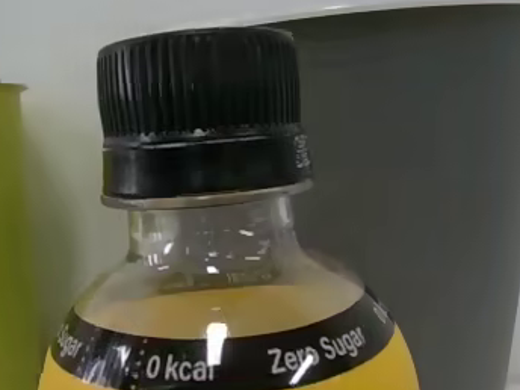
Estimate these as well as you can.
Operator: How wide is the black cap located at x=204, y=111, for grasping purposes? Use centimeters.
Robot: around 2.7 centimeters
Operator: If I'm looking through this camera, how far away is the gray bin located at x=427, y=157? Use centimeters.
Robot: around 21.0 centimeters
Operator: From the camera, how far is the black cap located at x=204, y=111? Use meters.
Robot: around 0.075 meters
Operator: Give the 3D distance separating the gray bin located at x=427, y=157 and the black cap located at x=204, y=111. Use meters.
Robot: around 0.156 meters
